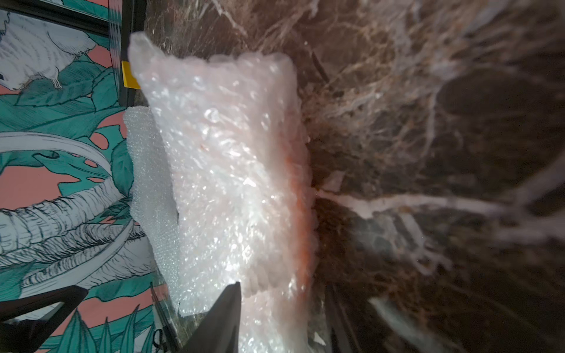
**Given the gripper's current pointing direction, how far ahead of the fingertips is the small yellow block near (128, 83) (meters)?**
About 0.319 meters.

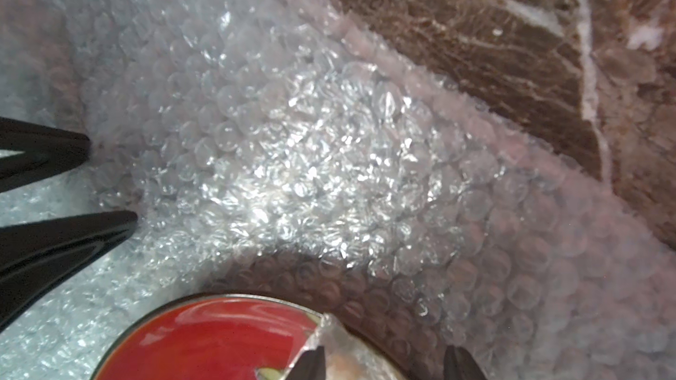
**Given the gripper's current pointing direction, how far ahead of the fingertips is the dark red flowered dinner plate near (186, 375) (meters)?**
About 0.008 meters.

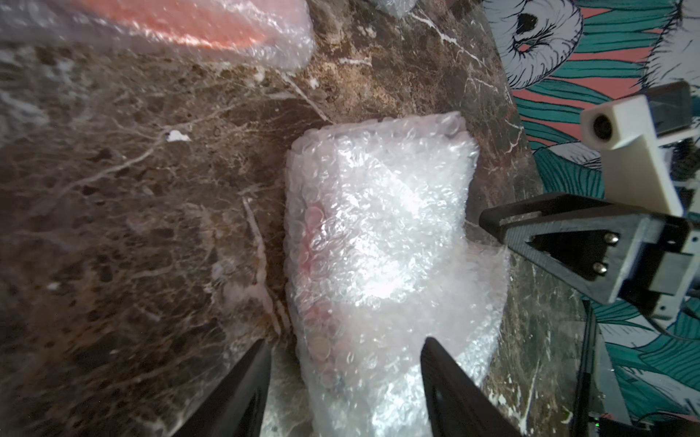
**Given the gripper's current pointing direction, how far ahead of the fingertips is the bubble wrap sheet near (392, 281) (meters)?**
About 0.041 meters.

